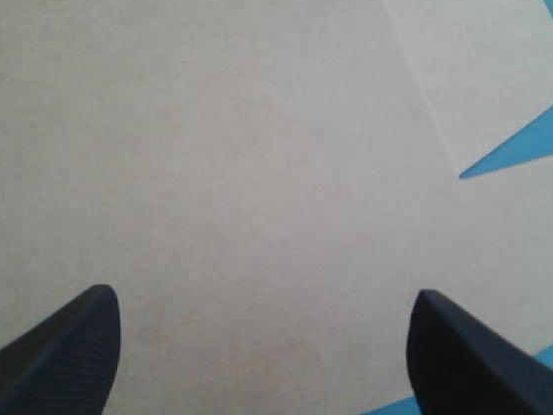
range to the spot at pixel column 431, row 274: 27.9 cm
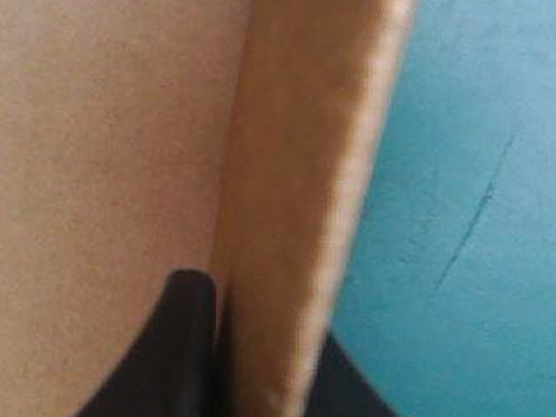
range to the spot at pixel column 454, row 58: 18.8 cm
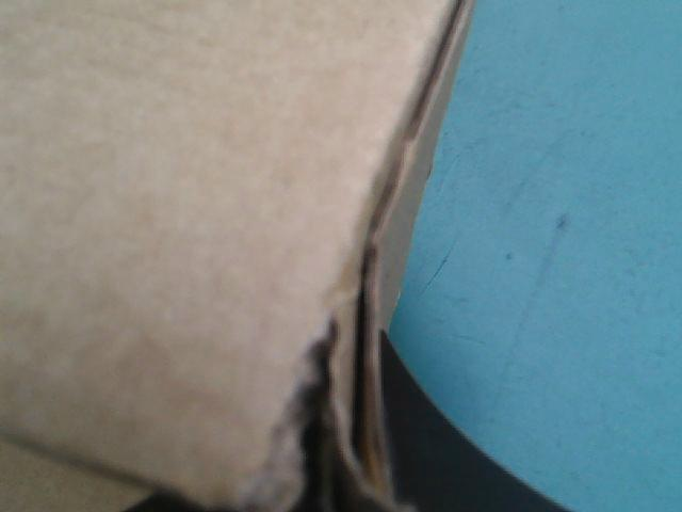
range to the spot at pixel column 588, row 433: 28.6 cm
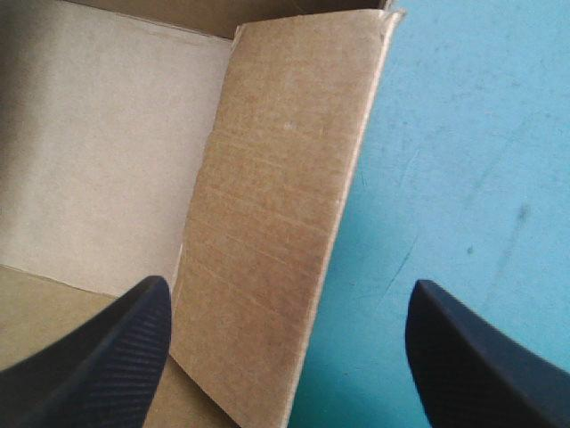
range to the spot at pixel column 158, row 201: 28.1 cm
